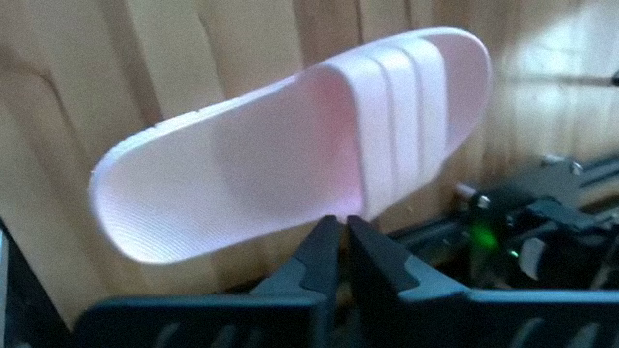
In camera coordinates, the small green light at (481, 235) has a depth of 25.9 cm.
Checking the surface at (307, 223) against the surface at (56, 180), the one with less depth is the surface at (56, 180).
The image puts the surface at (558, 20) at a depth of 25.4 cm.
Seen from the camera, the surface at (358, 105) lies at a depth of 15.5 cm.
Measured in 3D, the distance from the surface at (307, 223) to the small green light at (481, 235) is 14.8 cm.
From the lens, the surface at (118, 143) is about 17.3 cm away.
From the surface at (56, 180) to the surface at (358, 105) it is 16.6 cm.
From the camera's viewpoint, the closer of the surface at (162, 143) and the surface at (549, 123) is the surface at (162, 143).
